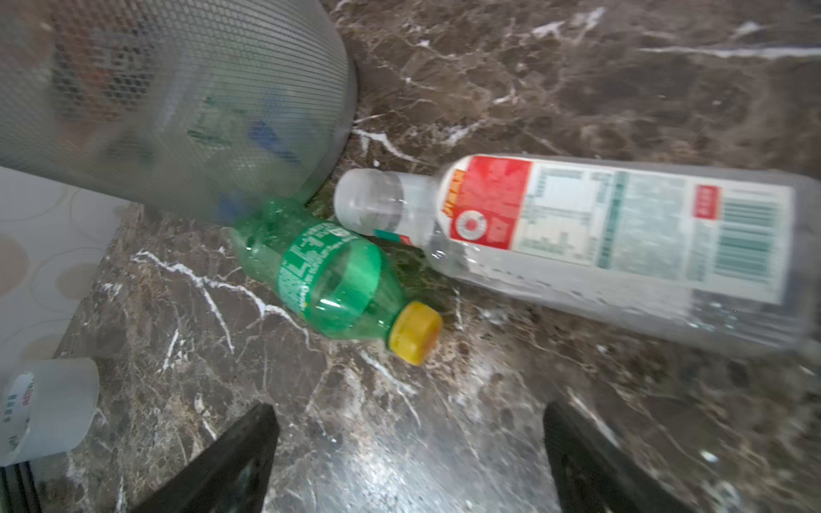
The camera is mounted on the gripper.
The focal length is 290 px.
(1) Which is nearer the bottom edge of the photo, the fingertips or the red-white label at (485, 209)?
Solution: The fingertips.
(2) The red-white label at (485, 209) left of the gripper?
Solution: No.
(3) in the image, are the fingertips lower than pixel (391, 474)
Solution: No.
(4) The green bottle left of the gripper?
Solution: Yes.
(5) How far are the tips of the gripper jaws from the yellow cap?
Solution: ~0.056 metres.
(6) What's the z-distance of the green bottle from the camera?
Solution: ~0.161 metres.
